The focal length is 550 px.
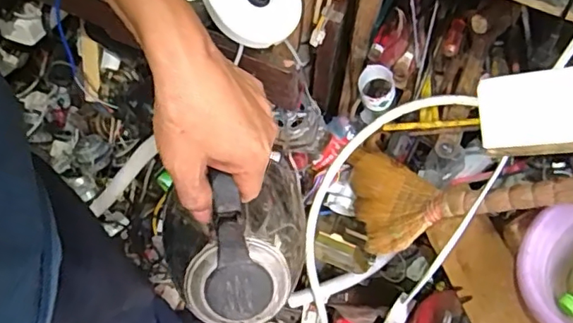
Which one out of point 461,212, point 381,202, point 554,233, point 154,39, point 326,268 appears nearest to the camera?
point 154,39

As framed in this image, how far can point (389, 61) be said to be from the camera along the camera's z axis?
1042mm

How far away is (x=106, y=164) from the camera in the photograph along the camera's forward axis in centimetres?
142.9

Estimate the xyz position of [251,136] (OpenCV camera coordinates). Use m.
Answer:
(-0.024, -0.017, 0.383)

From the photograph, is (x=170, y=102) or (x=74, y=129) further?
(x=74, y=129)

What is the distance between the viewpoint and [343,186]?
3.883ft

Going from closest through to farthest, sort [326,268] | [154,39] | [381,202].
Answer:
[154,39], [381,202], [326,268]

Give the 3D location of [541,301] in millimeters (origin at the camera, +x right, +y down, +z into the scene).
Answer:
(354, 193, 776)

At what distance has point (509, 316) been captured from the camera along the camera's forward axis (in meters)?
0.881

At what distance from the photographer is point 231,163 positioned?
39.1 centimetres

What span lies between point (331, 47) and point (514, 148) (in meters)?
0.629

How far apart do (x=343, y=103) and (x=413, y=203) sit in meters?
0.283

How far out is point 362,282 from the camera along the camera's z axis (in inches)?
49.22

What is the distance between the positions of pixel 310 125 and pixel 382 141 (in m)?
0.179

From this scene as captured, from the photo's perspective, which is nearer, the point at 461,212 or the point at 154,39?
the point at 154,39

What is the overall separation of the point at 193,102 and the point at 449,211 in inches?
28.54

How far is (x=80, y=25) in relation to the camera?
1251 millimetres

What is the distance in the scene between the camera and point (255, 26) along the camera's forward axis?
0.815 meters

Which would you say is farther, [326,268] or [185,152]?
[326,268]

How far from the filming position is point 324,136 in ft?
3.895

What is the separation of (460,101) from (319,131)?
316 mm

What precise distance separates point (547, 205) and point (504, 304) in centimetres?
17.3

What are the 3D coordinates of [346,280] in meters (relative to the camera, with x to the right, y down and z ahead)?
(0.131, 0.256, 1.211)
